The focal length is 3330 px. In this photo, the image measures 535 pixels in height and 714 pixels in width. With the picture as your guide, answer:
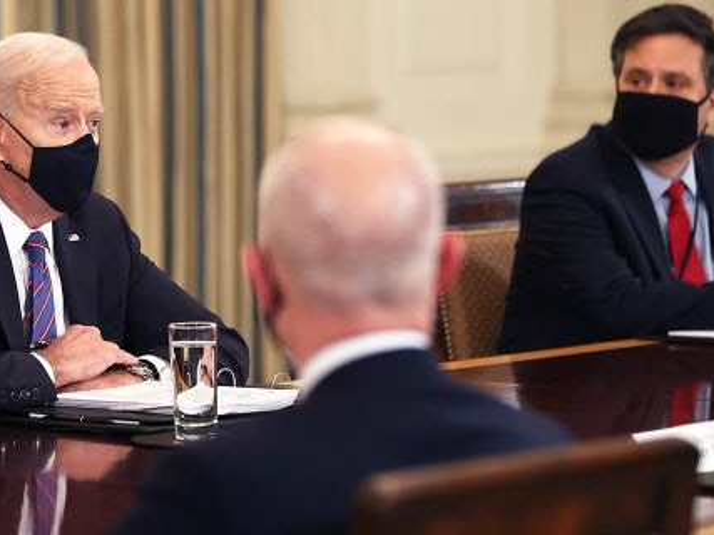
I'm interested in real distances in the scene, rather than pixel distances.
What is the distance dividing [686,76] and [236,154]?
256 centimetres

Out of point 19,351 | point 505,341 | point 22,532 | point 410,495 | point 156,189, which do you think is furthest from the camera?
point 156,189

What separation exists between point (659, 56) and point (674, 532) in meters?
5.56

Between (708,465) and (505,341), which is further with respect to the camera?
(505,341)

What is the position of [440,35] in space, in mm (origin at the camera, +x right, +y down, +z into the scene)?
(284, -787, 11312)

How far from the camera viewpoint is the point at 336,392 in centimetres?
250

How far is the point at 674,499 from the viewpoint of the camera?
2539 mm

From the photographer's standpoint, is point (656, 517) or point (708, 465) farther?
point (708, 465)

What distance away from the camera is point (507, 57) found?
38.3ft

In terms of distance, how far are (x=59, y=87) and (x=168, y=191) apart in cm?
399

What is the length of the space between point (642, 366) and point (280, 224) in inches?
146

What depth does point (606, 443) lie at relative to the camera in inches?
94.2

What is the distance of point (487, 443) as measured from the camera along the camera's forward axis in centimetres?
252

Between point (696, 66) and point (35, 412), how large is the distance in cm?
326

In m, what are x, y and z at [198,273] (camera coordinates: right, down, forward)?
(-0.49, 0.02, 10.31)

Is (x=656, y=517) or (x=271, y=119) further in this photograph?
(x=271, y=119)

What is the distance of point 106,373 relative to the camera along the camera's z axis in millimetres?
5764

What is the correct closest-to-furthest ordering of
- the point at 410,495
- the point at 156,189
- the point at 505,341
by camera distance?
1. the point at 410,495
2. the point at 505,341
3. the point at 156,189

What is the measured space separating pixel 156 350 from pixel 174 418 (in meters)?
1.47

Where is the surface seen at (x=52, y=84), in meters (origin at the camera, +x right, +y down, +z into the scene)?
(-0.56, -0.34, 6.17)

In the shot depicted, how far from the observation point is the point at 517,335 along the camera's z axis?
763 centimetres

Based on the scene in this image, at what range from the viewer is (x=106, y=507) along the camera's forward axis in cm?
398

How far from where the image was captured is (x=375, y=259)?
248 cm
